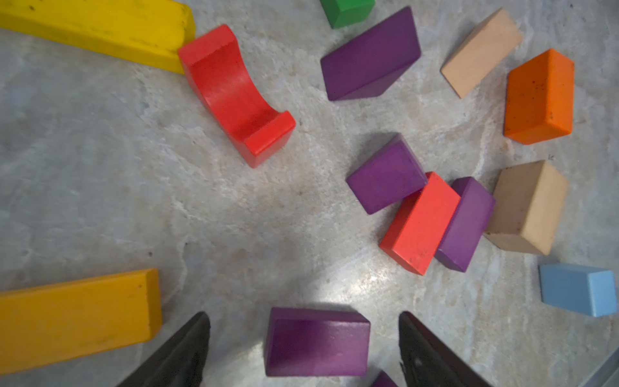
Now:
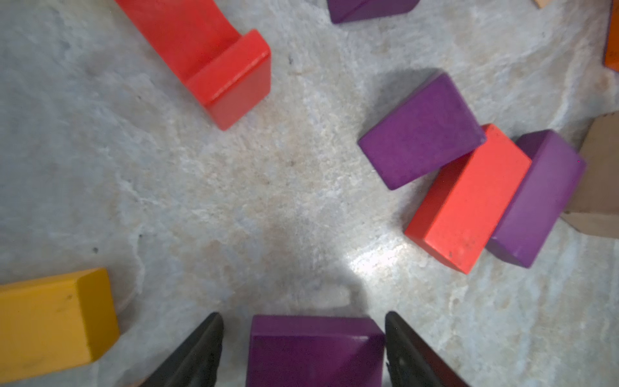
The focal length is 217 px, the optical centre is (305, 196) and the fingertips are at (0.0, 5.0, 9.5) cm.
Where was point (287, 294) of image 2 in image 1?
[294, 292]
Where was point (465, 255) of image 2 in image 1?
[421, 261]
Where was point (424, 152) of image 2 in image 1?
[390, 189]
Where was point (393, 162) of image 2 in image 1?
[370, 195]
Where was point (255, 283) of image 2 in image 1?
[271, 283]
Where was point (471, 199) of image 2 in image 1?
[422, 221]
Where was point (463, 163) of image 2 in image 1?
[416, 196]
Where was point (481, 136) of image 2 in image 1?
[424, 180]
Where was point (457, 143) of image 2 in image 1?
[411, 184]
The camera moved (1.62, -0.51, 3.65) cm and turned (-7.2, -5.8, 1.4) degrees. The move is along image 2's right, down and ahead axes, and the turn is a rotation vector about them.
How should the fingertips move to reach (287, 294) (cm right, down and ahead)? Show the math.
Same point in image 1: (294, 292)
Lens distortion: small
Corrected for the turn = (294, 292) rotated by (7.2, 5.8, -1.4) degrees = (318, 261)
Shift in y = 261 − 294 = -33 px
Pixels from centre = 261 − 196 = 65 px
Depth = (focal length × move down − pixels from centre × move ahead) ÷ shift = (217 × (-0.51) − 65 × 3.65) ÷ (-33) = (-110.67 − 237.25) ÷ (-33) = -347.92 ÷ (-33) = 10.5 cm
Right of the camera ≈ -0.9 cm
Down from the camera ≈ 4.5 cm
Offset = (right, down, depth) − fingertips = (-0.9, 4.5, 10.5) − (0.0, 5.0, 9.5) = (-0.9, -0.5, 1.0) cm
If I closed now, would that point be between the fingertips? maybe
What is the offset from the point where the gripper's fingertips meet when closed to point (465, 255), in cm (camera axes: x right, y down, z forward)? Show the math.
Same point in image 1: (421, 261)
Lens distortion: small
Corrected for the turn = (421, 261) rotated by (7.2, 5.8, -1.4) degrees = (448, 232)
Shift in y = 232 − 255 = -23 px
Pixels from centre = 232 − 196 = 36 px
Depth = (focal length × move down − pixels from centre × move ahead) ÷ shift = (217 × (-0.51) − 36 × 3.65) ÷ (-23) = (-110.67 − 131.4) ÷ (-23) = -242.07 ÷ (-23) = 10.5 cm
Right of the camera ≈ 7.8 cm
Down from the camera ≈ 2.7 cm
Offset = (right, down, depth) − fingertips = (7.8, 2.7, 10.5) − (0.0, 5.0, 9.5) = (7.8, -2.3, 1.0) cm
If I closed now, would that point be between the fingertips? no
